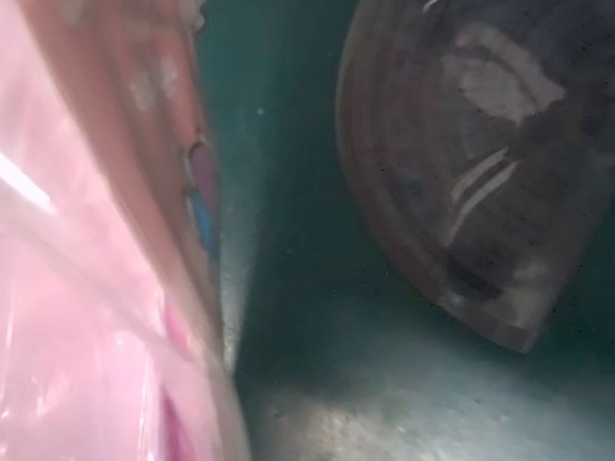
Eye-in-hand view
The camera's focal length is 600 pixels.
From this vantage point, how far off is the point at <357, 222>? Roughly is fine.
15 centimeters

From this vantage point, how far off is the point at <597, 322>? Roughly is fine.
14 centimeters

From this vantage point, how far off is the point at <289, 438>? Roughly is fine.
16 centimeters

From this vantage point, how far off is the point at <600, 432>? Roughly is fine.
14 centimeters

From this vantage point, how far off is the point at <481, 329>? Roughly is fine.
15 centimeters

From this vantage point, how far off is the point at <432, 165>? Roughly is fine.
15 centimeters

